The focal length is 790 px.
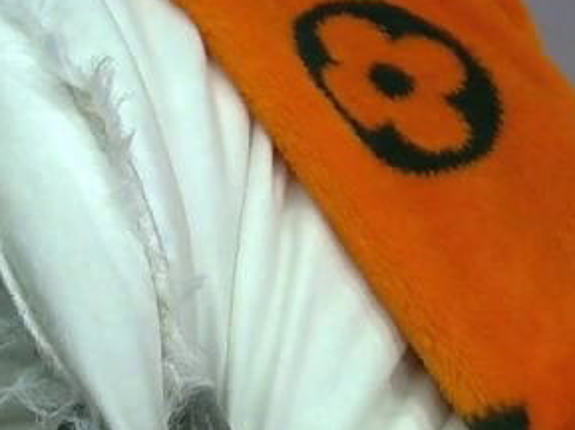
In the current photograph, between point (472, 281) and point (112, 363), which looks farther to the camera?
point (472, 281)

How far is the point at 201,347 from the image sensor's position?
0.456 feet

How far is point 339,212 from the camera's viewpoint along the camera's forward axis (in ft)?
0.573

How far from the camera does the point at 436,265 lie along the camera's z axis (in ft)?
0.586

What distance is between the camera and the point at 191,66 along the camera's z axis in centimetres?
17.9

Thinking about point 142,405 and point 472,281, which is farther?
point 472,281

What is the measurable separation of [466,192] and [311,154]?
41 mm

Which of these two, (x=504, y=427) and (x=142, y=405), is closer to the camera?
(x=142, y=405)

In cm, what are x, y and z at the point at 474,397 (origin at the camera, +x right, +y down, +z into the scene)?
(3.9, 3.8, 16.7)

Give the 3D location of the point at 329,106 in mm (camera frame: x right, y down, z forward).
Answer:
(9, -25, 189)

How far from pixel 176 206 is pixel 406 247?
0.056m

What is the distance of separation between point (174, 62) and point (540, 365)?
0.342ft

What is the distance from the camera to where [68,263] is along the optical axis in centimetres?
12.9

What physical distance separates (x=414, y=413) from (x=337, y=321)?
0.026 metres

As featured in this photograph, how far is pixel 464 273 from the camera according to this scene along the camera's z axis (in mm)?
181

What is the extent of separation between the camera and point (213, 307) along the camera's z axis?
0.482ft

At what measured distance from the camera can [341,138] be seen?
0.186 meters

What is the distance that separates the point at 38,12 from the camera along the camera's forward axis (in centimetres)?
16.6

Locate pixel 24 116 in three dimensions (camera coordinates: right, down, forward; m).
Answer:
(-0.050, -0.019, 0.146)

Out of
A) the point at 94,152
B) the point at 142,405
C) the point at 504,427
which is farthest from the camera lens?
the point at 504,427

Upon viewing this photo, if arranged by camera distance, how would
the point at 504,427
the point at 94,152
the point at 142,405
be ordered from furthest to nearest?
1. the point at 504,427
2. the point at 94,152
3. the point at 142,405

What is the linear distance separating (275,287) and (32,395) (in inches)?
2.23

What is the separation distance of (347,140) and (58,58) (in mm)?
68
